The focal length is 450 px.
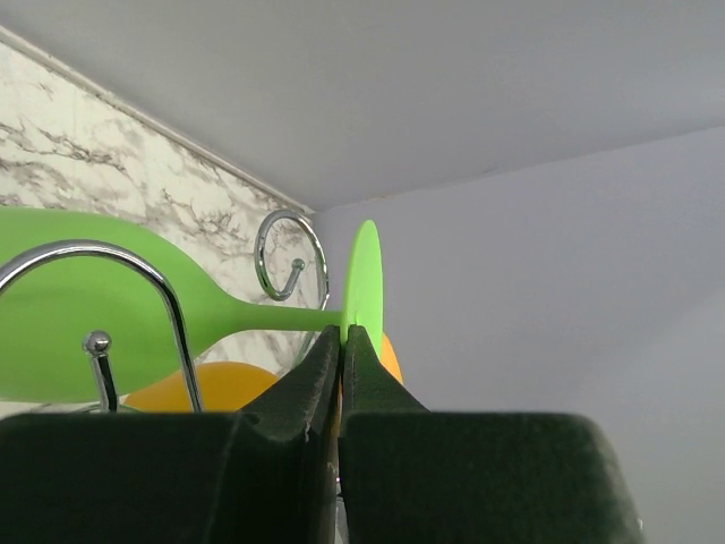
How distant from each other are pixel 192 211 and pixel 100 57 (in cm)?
21.9

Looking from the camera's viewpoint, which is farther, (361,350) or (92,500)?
(361,350)

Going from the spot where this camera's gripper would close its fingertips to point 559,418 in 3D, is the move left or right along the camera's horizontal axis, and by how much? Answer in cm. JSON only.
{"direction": "right", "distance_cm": 2.2}

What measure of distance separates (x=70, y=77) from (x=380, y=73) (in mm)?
355

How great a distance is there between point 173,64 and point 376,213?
583 mm

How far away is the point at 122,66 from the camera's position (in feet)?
1.637

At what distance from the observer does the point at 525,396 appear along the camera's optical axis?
2.835 feet

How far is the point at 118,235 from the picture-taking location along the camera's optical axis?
0.529 ft

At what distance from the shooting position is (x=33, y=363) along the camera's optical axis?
150 millimetres

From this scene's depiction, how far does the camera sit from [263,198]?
0.841 metres

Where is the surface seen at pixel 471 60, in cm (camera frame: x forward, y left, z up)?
(54.6, -13.1, 26.9)

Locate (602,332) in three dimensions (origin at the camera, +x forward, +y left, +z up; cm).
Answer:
(82.5, -44.1, -10.3)

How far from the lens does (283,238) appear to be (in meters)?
0.890

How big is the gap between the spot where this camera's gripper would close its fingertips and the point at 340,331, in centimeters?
1.5

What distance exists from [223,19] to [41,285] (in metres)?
0.400

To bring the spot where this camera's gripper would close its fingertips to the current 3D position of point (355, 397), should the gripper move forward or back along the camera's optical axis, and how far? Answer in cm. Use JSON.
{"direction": "back", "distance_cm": 6.4}

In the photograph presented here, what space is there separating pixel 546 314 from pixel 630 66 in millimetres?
451

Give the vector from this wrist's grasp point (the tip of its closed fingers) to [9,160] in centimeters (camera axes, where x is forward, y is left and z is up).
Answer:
(26.0, 32.6, 12.8)

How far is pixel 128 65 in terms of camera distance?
0.498 m

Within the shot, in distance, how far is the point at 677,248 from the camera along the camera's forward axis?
794 mm

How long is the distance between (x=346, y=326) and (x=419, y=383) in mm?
844

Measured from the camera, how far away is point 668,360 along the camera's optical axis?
2.552 feet

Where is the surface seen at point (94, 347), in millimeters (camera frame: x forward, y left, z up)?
(110, 68, -18)

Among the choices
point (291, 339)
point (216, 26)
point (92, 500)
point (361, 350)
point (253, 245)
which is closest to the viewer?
point (92, 500)

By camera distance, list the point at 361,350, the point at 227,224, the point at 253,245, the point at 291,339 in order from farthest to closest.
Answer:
the point at 291,339 > the point at 253,245 > the point at 227,224 > the point at 361,350

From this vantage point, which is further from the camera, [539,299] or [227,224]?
[539,299]

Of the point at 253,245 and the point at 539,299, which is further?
the point at 539,299
